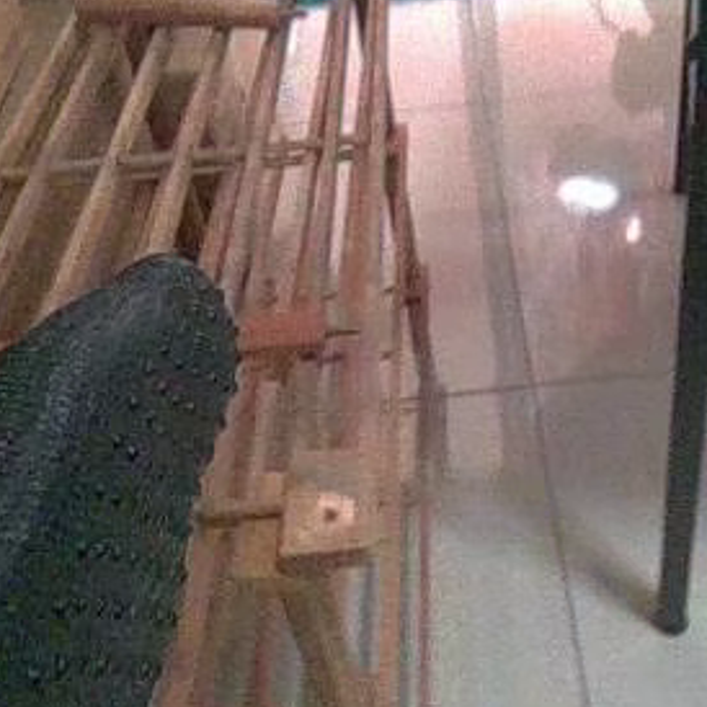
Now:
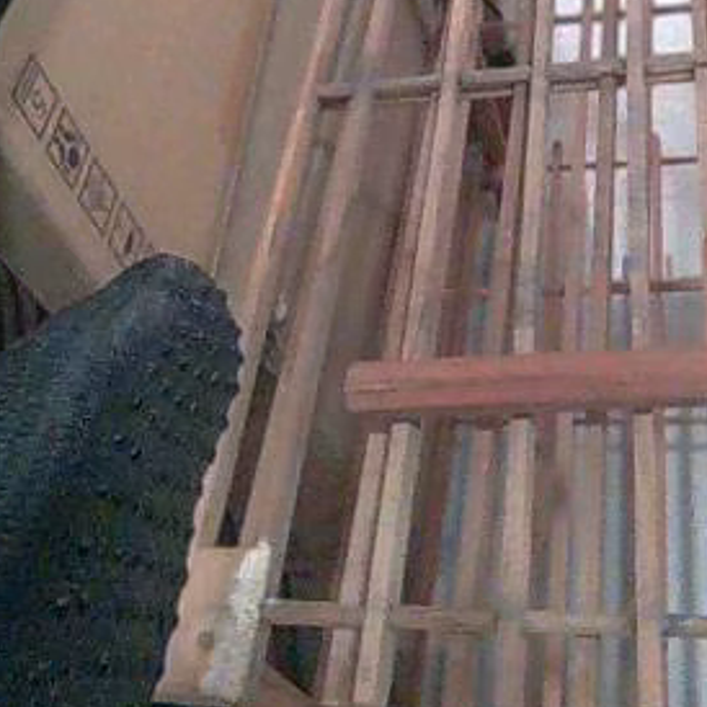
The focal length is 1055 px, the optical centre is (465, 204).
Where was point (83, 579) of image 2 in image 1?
on the gripper
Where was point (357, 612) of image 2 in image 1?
out of view
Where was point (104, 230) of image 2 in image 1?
out of view
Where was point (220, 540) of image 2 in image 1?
out of view
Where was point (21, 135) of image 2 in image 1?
out of view
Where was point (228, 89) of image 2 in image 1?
out of view
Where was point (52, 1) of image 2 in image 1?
out of view
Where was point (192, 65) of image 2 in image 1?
out of view
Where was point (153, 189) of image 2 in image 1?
out of view
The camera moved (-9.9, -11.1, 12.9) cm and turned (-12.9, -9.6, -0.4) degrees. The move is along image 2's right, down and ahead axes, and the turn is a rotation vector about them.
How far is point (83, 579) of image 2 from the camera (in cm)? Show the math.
In image 1: it moves with the camera, so can't triangulate
Depth ≈ 7.1 cm
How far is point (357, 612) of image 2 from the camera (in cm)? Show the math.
In image 1: out of view, so can't triangulate
Depth ≈ 36.1 cm
